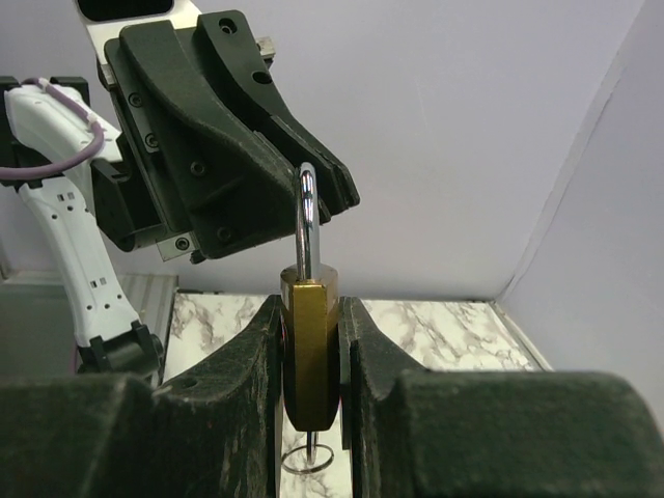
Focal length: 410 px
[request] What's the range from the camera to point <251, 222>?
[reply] About 6.1 inches.
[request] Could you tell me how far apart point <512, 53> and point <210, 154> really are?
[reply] About 27.3 inches.
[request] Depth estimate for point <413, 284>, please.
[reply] About 36.8 inches.
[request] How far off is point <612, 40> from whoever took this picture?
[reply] About 27.6 inches.
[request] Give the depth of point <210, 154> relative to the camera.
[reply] About 6.2 inches.
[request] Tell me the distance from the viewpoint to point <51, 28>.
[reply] About 21.6 inches.
